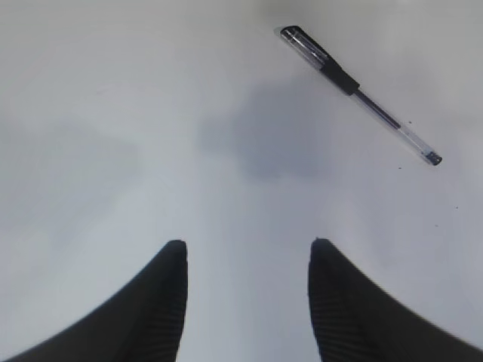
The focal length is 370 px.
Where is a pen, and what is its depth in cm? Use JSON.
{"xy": [292, 34], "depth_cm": 26.7}
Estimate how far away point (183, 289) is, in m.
0.110
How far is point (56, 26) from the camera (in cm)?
24.8
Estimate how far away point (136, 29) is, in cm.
25.6
